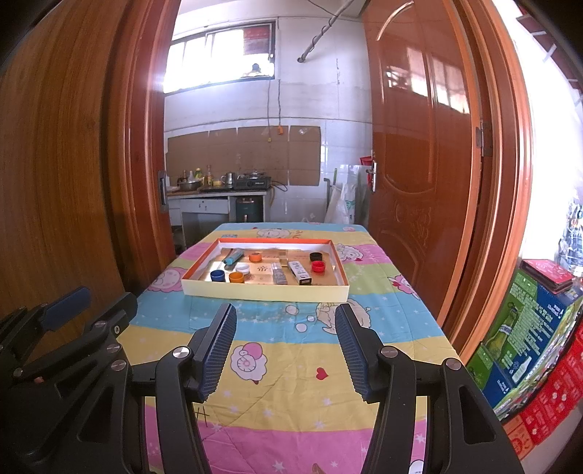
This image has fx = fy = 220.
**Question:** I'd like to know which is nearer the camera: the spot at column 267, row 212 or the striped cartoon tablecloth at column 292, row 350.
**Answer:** the striped cartoon tablecloth at column 292, row 350

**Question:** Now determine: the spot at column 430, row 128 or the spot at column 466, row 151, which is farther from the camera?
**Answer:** the spot at column 430, row 128

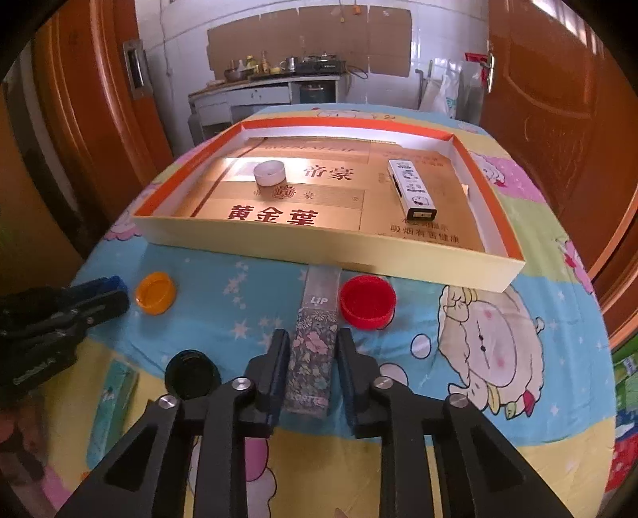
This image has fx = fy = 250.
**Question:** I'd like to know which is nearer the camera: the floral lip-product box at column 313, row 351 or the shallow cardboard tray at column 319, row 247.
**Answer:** the floral lip-product box

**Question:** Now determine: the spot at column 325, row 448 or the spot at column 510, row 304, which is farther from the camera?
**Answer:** the spot at column 510, row 304

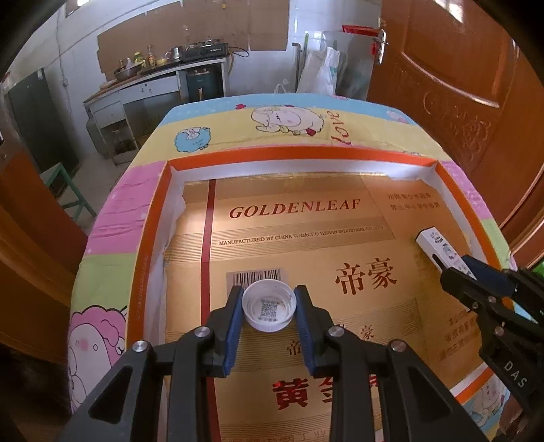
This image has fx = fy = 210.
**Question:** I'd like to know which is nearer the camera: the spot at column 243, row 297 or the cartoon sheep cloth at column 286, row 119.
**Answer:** the spot at column 243, row 297

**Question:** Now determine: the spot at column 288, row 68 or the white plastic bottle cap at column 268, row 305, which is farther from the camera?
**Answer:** the spot at column 288, row 68

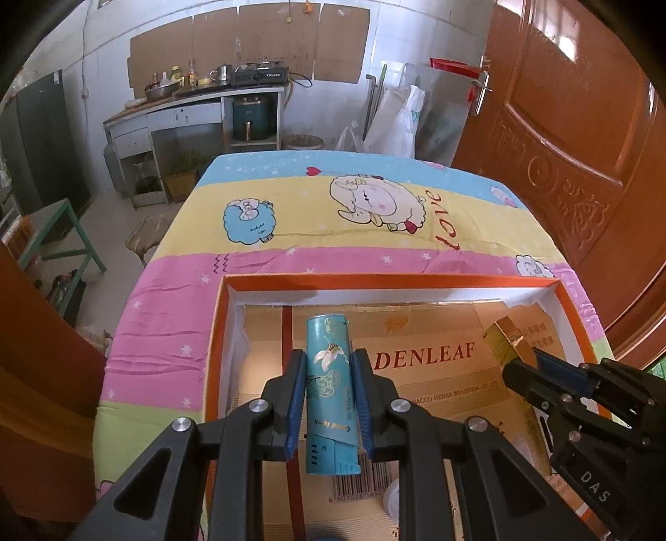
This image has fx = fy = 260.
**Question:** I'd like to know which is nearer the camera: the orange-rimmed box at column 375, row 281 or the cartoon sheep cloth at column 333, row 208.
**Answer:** the orange-rimmed box

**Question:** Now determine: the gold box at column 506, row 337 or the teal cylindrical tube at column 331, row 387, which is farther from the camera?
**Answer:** the gold box

